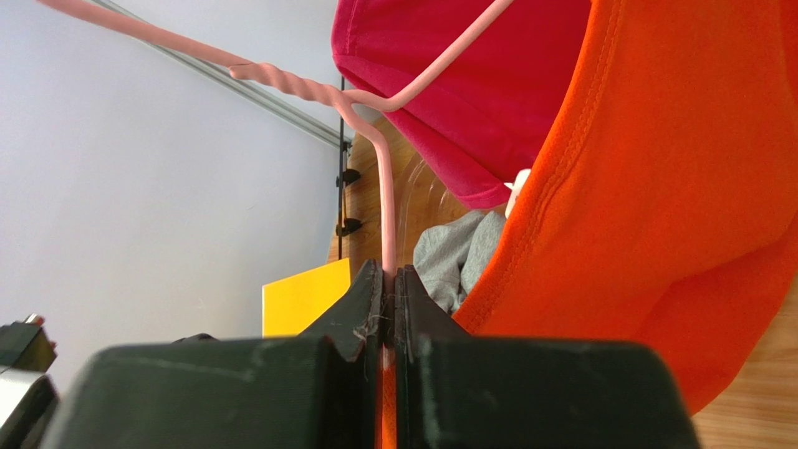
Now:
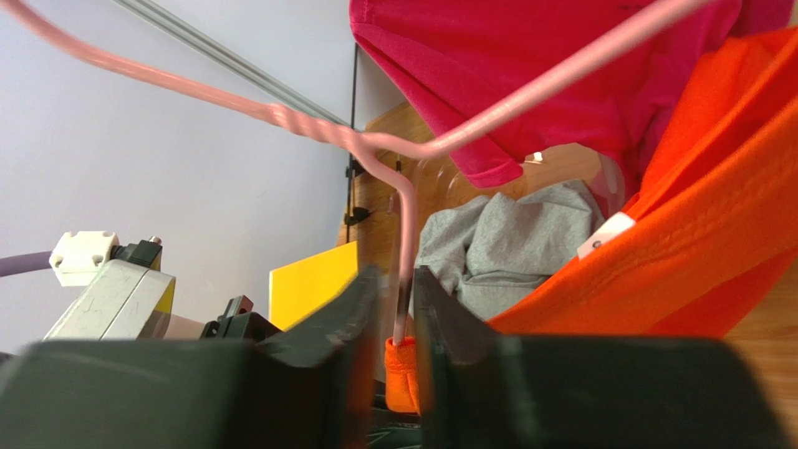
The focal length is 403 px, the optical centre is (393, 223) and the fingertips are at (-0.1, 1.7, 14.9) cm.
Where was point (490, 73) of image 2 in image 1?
[480, 101]
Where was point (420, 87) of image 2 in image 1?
[408, 116]
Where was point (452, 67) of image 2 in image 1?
[440, 94]
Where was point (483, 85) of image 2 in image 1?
[472, 112]
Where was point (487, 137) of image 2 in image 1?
[473, 160]
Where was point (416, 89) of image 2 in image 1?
[405, 118]
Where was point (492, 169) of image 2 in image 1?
[481, 192]
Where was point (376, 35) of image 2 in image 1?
[360, 66]
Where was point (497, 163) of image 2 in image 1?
[486, 188]
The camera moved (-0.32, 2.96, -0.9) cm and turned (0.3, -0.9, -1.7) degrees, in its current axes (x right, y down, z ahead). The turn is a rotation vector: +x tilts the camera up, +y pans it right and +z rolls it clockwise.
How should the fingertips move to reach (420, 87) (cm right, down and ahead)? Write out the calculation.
Match in image 1: (408, 116)
Lens distortion: small
Corrected for the turn = (408, 116) rotated by (-0.3, 0.9, 1.7) degrees = (417, 119)
Shift in y = 119 - 87 = 32 px
Pixels from centre = 119 - 223 = -104 px
Depth = (focal length × move down - pixels from centre × move ahead) / shift = (403 × 2.96 - (-104) × (-0.9)) / 32 = (1192.88 - 93.6) / 32 = 1099.28 / 32 = 34.4 cm
Right of the camera = (x - centre x) × depth / focal length = (420 - 393) × 34.4 / 403 = 2.3 cm
Down from the camera = (y - centre y) × depth / focal length = (87 - 223) × 34.4 / 403 = -11.6 cm
From the fingertips = (right, down, depth) - fingertips = (2.3, -11.6, 34.4) - (-0.1, 1.7, 14.9) = (2.4, -13.3, 19.5) cm
Would the fingertips close on that exact spot? no
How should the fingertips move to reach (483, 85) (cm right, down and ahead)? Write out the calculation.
Match in image 1: (472, 112)
Lens distortion: small
Corrected for the turn = (472, 112) rotated by (-0.3, 0.9, 1.7) degrees = (482, 116)
Shift in y = 116 - 85 = 31 px
Pixels from centre = 116 - 223 = -107 px
Depth = (focal length × move down - pixels from centre × move ahead) / shift = (403 × 2.96 - (-107) × (-0.9)) / 31 = (1192.88 - 96.3) / 31 = 1096.58 / 31 = 35.4 cm
Right of the camera = (x - centre x) × depth / focal length = (483 - 393) × 35.4 / 403 = 7.9 cm
Down from the camera = (y - centre y) × depth / focal length = (85 - 223) × 35.4 / 403 = -12.1 cm
From the fingertips = (right, down, depth) - fingertips = (7.9, -12.1, 35.4) - (-0.1, 1.7, 14.9) = (8.0, -13.8, 20.5) cm
Would the fingertips close on that exact spot? no
